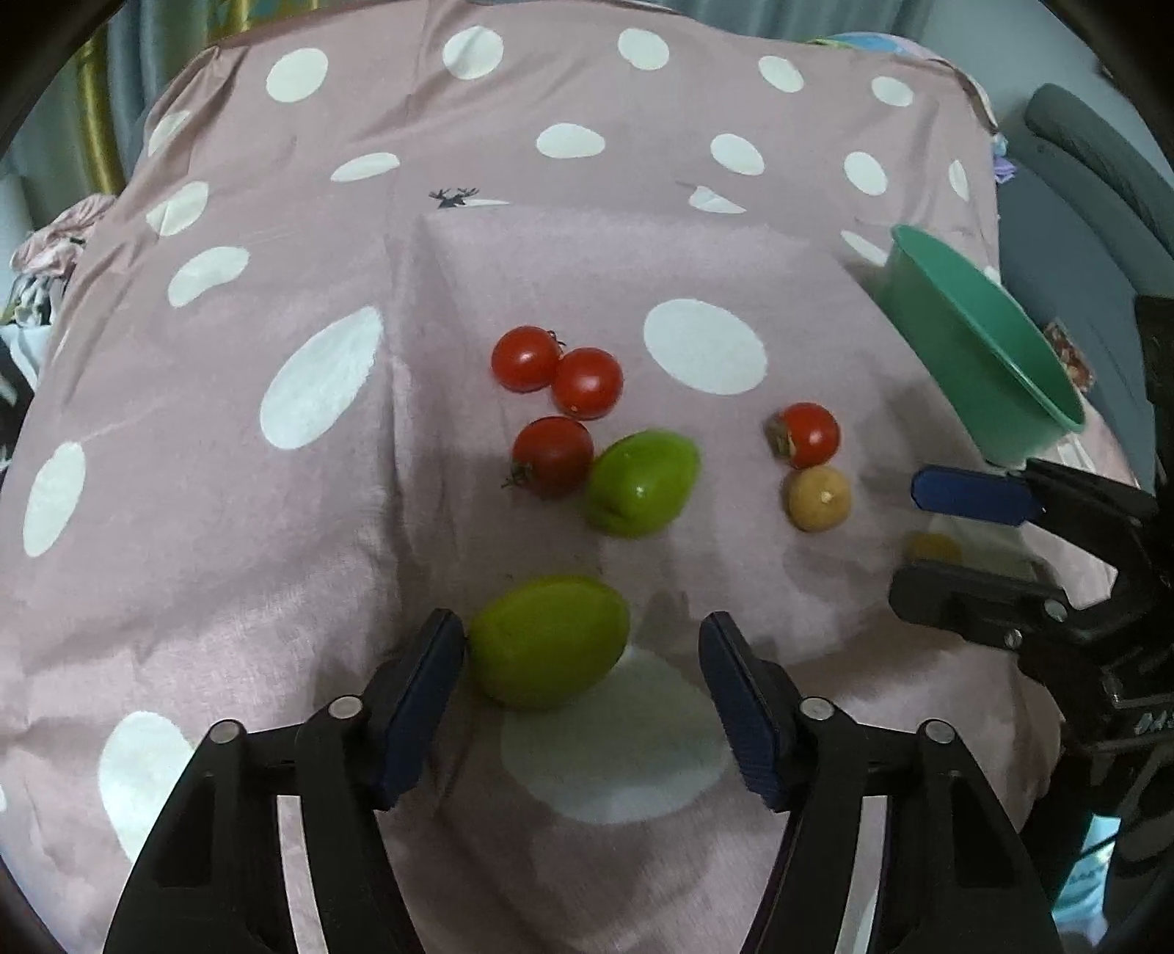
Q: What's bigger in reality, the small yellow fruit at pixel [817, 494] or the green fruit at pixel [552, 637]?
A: the green fruit
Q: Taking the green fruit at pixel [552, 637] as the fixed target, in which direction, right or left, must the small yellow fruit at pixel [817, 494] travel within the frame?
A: left
